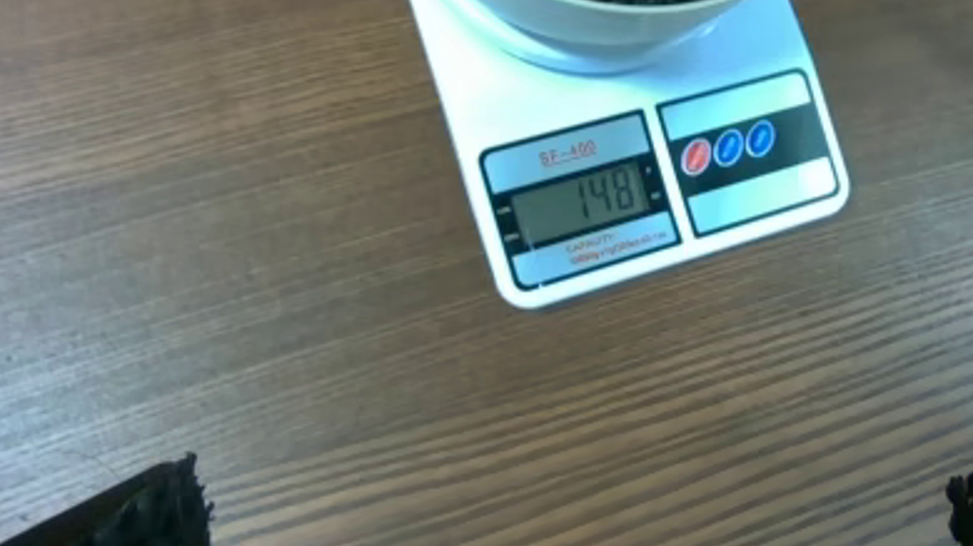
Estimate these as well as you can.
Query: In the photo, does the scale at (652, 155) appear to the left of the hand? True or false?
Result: false
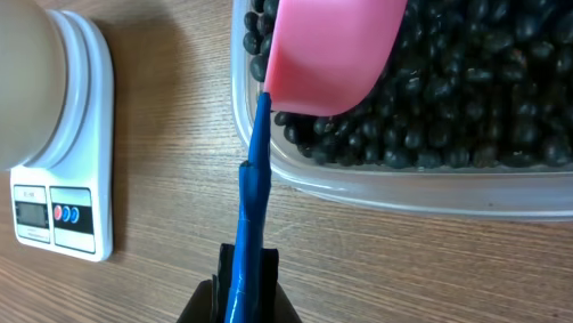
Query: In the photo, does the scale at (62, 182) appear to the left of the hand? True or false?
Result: true
